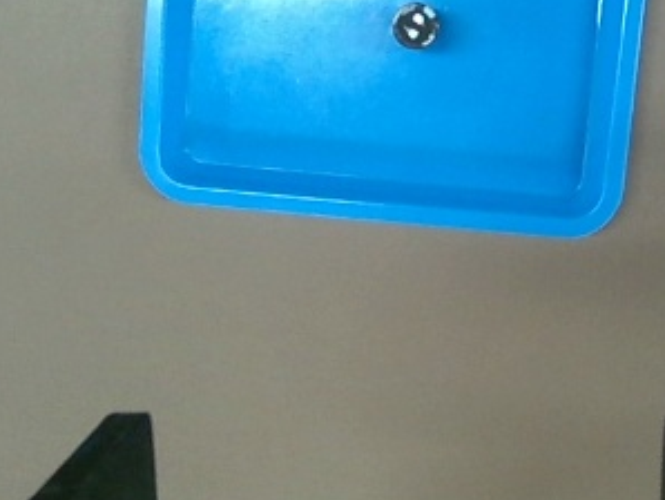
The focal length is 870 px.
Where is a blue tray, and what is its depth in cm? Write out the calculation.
Location: (398, 12)
Edges: (147, 1), (638, 46)
Size in the image = √((638 - 147)² + (46 - 1)²) = 493 px
Physical size ≈ 33.5 cm
Depth = focal length × physical size / size in the image = 870 × 33.5 / 493 = 59.1 cm
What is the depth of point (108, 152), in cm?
61.9
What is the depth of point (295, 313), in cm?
63.5
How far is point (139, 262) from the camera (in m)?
0.629
